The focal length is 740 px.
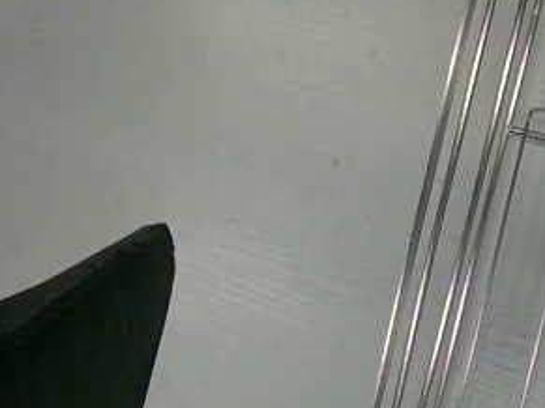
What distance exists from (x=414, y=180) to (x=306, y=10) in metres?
0.114

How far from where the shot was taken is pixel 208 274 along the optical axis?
444 mm

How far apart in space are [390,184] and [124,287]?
0.919 feet

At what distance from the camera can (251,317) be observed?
1.424 feet

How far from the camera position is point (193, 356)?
0.451 m

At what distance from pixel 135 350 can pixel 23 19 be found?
1.319 feet

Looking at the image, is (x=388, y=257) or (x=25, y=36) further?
(x=25, y=36)

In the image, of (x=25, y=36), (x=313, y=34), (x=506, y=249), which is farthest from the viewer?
(x=25, y=36)

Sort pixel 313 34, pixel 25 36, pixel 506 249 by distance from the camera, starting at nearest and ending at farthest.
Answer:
pixel 506 249 → pixel 313 34 → pixel 25 36

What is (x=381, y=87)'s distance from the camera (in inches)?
15.56

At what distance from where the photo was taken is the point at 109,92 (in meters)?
0.465

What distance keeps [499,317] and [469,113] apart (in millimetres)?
108

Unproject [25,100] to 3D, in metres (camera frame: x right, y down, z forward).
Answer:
(-0.154, -0.067, 0.491)

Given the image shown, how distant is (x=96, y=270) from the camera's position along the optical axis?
0.124m

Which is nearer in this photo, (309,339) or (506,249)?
(506,249)

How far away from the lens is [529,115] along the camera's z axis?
36.1 cm

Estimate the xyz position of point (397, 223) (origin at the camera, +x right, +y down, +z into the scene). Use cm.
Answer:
(6.8, 1.1, 39.6)

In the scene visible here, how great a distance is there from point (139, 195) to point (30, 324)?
0.362 metres

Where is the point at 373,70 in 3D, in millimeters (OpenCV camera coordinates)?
(55, -73, 397)

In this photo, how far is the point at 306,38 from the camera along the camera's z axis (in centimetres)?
41.2

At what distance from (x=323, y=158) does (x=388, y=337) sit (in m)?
0.104

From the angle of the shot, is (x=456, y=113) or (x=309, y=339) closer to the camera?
(x=456, y=113)

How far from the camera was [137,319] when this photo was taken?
13.8cm
